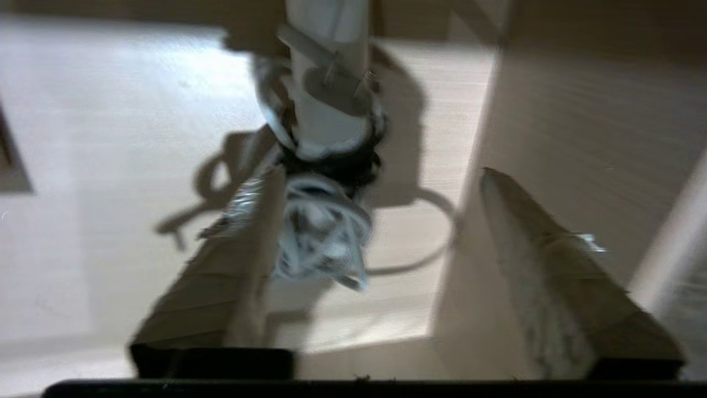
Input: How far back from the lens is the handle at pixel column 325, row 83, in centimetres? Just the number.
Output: 13.8
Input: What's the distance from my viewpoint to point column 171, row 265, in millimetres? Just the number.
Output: 223
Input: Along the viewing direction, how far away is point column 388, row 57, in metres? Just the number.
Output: 0.188
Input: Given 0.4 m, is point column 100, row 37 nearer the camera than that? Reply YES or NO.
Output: YES.
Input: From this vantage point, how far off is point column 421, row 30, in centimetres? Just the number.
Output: 18.5
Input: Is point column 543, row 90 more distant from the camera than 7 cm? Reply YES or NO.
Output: YES.
